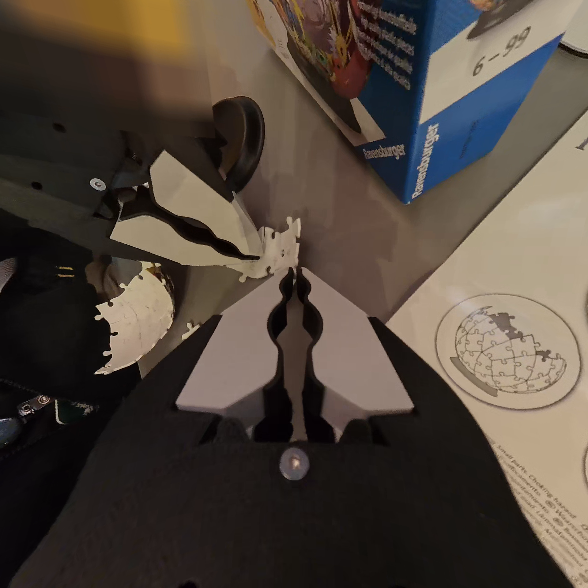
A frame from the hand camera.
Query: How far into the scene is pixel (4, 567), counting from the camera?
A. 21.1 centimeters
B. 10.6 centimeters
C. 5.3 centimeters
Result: A
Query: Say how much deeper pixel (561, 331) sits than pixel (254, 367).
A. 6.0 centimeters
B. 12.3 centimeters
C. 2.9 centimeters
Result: C
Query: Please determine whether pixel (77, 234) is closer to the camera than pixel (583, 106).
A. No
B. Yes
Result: A
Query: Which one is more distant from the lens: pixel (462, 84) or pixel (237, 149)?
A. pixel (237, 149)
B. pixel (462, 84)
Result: A
